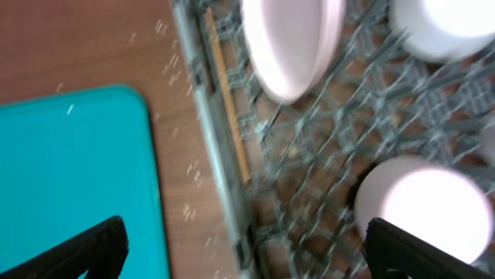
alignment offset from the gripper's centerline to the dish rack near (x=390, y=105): Right: 18.4 cm and down: 2.3 cm.
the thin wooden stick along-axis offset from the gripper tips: 30.9 cm.
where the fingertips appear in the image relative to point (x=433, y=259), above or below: Above.
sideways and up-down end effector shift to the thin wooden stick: Left: 5.0 cm and up: 7.4 cm.
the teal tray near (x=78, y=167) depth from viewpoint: 37.7 cm.
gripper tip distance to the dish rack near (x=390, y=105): 30.1 cm.
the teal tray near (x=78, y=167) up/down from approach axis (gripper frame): Down: 12.5 cm.
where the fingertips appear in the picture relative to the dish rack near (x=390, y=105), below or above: Below.
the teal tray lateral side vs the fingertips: Left.
